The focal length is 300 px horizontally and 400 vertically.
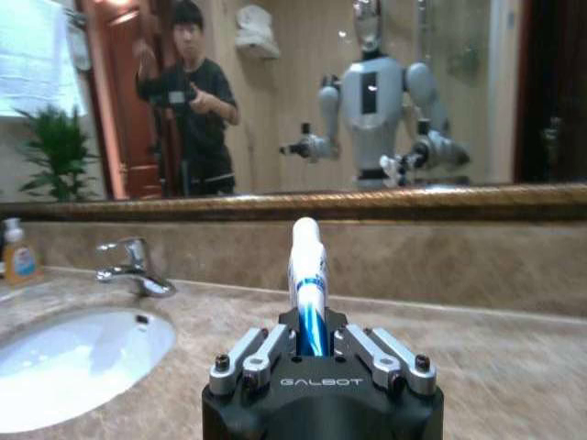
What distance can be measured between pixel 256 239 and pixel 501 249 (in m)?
0.504

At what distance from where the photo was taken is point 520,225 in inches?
20.45

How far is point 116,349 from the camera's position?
62.3cm

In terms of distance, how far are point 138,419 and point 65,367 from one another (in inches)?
10.98

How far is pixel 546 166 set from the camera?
4.591 feet

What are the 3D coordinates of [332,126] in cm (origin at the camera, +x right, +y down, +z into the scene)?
(18.5, -39.0, 154.5)

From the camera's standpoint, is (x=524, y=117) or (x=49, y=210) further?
(x=524, y=117)

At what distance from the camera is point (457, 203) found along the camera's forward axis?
0.538m

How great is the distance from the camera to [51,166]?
1.207 m

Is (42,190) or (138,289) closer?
(138,289)

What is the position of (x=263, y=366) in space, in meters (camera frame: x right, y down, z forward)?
(-0.014, 0.046, 0.130)

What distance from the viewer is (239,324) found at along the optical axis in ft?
2.013

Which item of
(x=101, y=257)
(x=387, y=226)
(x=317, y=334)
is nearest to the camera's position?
(x=317, y=334)

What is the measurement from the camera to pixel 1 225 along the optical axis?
1.012 meters

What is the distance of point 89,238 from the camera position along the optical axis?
96.6cm

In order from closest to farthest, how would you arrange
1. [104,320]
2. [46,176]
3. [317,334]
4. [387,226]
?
[317,334]
[387,226]
[104,320]
[46,176]

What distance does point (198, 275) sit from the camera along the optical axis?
816 mm

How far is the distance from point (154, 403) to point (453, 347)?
0.474m

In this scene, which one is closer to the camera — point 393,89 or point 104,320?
point 104,320

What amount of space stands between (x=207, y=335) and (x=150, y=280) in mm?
272

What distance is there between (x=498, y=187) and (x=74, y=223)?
1182 millimetres

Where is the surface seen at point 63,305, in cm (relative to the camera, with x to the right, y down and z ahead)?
(-61.4, 15.6, 78.1)

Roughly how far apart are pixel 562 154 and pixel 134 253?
5.624ft
